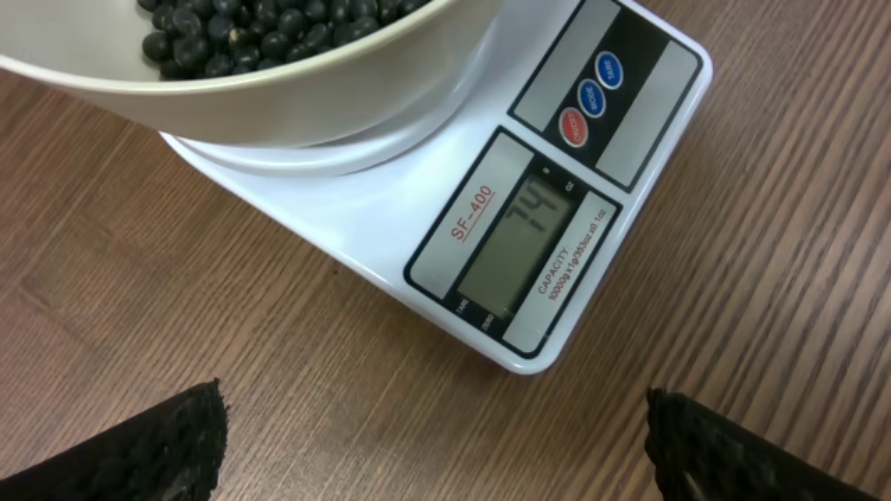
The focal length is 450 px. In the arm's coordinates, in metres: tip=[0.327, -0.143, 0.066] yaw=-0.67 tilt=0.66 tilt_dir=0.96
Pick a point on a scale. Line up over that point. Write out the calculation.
Scale: pixel (481, 221)
Spot straight below the gripper: (452, 382)
Error right in the image: about 0.010 m
Error up in the image: about 0.058 m
Image right, in the arm's axes = (cos(yaw), sin(yaw)) = (cos(-0.67), sin(-0.67)) = (0.784, -0.621)
Image up, in the arm's axes = (-sin(yaw), cos(yaw)) = (0.621, 0.784)
Move = error right * image right + error up * image up = 0.010 * (0.784, -0.621) + 0.058 * (0.621, 0.784) = (0.044, 0.039) m
Goal = tip + move = (0.327, -0.143) + (0.044, 0.039) = (0.371, -0.104) m
Length of the move = sqrt(0.044^2 + 0.039^2) = 0.059 m
Lined up already (within 0.02 m)? 0.059 >= 0.02, so no
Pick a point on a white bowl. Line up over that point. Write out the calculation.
White bowl: pixel (304, 103)
Spot straight below the gripper: (452, 382)
Error right in the image: about -0.030 m
Error up in the image: about 0.063 m
Image right, in the arm's axes = (cos(yaw), sin(yaw)) = (cos(-0.67), sin(-0.67)) = (0.784, -0.621)
Image up, in the arm's axes = (-sin(yaw), cos(yaw)) = (0.621, 0.784)
Move = error right * image right + error up * image up = -0.030 * (0.784, -0.621) + 0.063 * (0.621, 0.784) = (0.016, 0.068) m
Goal = tip + move = (0.327, -0.143) + (0.016, 0.068) = (0.343, -0.075) m
Length of the move = sqrt(0.016^2 + 0.068^2) = 0.070 m
Lined up already (within 0.02 m)? 0.070 >= 0.02, so no
